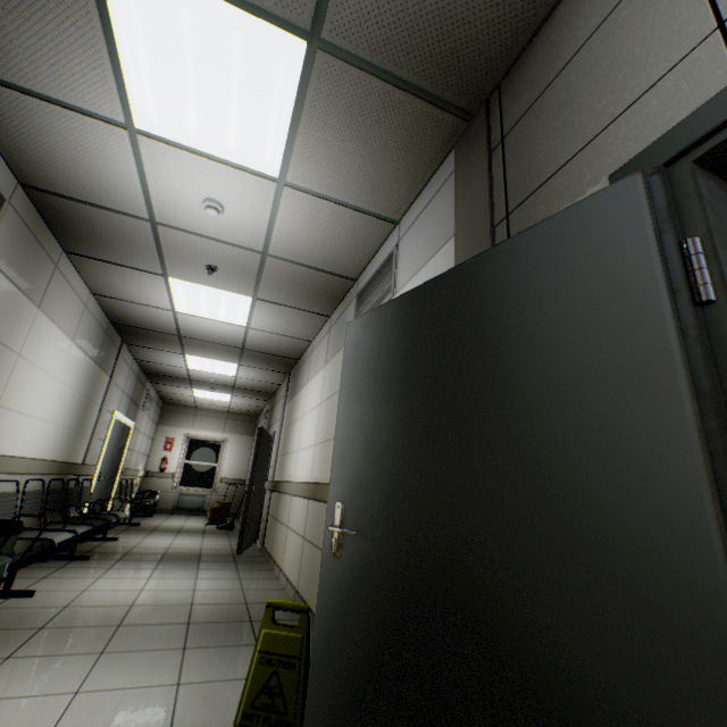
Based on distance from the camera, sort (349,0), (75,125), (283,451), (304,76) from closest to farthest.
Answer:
(349,0), (304,76), (75,125), (283,451)

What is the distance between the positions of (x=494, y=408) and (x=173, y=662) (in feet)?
8.84

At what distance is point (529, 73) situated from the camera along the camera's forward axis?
1766 millimetres

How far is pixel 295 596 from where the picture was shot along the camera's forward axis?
12.3 feet

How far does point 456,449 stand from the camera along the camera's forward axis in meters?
1.26

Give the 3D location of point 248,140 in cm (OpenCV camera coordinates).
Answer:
(-77, -150, 244)

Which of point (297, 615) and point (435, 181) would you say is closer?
point (435, 181)

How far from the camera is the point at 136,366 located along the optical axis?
25.3 ft

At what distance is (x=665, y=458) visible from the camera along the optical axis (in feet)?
2.65

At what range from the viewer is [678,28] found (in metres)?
1.10

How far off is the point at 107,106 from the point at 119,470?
7903mm

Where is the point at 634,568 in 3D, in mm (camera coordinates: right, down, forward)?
(596, 451, 800)

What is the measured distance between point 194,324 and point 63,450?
7.88ft

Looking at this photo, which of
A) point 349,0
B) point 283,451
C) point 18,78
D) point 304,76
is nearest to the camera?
point 349,0

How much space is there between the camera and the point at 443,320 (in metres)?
1.48

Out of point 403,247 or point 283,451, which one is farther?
point 283,451

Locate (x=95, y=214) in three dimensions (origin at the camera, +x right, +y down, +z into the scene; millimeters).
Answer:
(-2409, -1345, 3273)

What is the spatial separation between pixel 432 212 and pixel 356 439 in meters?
1.67

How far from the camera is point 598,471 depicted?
2.97ft

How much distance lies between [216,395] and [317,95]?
917 cm

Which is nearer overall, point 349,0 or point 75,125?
point 349,0

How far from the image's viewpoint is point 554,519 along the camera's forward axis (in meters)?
0.95

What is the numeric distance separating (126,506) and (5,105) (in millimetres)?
9795
